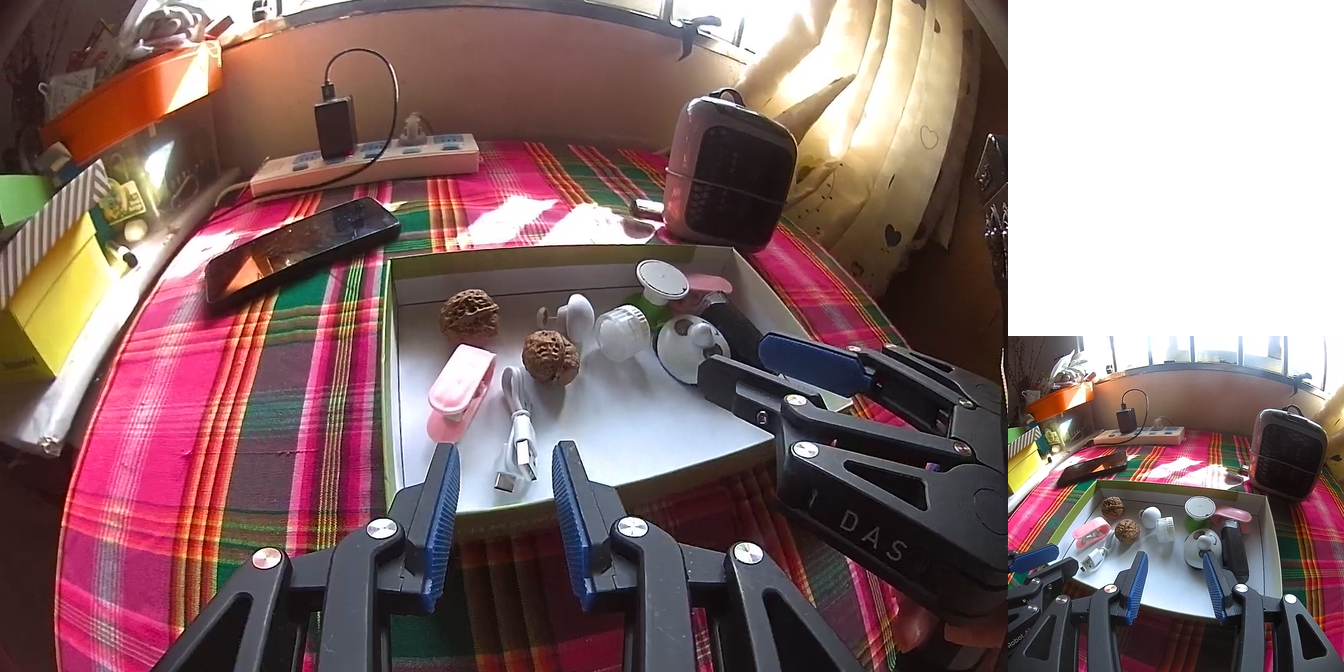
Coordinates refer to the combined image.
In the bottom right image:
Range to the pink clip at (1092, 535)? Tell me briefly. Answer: 180 millimetres, roughly.
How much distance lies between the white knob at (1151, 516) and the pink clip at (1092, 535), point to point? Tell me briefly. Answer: About 75 millimetres apart.
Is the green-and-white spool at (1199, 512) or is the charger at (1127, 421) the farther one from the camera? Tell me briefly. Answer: the charger
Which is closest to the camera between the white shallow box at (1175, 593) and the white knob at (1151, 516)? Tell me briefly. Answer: The closer one is the white shallow box.
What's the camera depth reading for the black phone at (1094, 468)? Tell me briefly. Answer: About 314 millimetres.
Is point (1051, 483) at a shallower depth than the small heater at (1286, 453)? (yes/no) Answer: no
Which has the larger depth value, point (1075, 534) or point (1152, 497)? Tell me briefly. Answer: Point (1152, 497) sits farther back.
